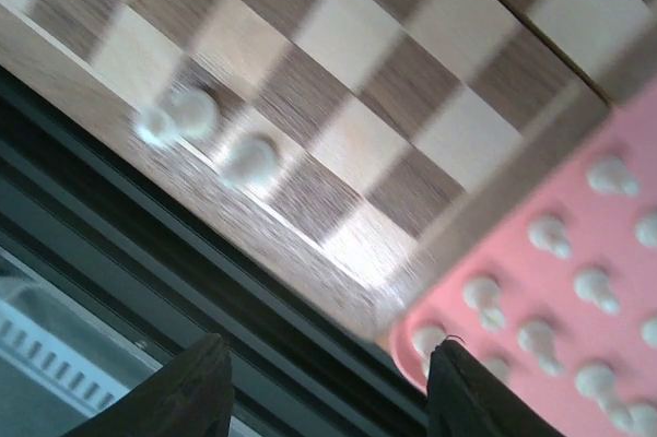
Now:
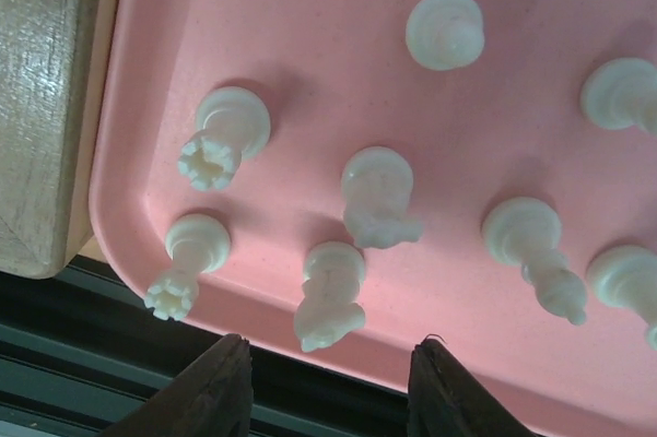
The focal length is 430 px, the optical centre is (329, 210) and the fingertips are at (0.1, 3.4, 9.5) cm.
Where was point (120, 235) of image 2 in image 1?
[399, 340]
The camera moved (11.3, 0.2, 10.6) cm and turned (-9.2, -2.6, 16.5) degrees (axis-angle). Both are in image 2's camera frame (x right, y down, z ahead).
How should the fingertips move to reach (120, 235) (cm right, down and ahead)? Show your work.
In image 1: (399, 340)
Lens distortion: small
Corrected for the turn = (399, 340) rotated by (9.2, 2.6, -16.5) degrees = (440, 242)
Parallax in x = 440 − 120 = 320 px
Pixels from centre = 440 − 329 = 111 px
Depth = (focal length × move right − pixels from centre × move ahead) / parallax = (430 × 11.3 − 111 × 10.6) / 320 = (4859 − 1176.6) / 320 = 3682.4 / 320 = 11.5 cm
Right of the camera = (x − centre x) × depth / focal length = (120 − 329) × 11.5 / 430 = -5.6 cm
Down from the camera = (y − centre y) × depth / focal length = (235 − 210) × 11.5 / 430 = 0.7 cm
From the fingertips = (right, down, depth) − fingertips = (-5.6, 0.7, 11.5) − (0.1, 3.4, 9.5) = (-5.7, -2.7, 2.0) cm
If I closed now, would that point be between the fingertips? no
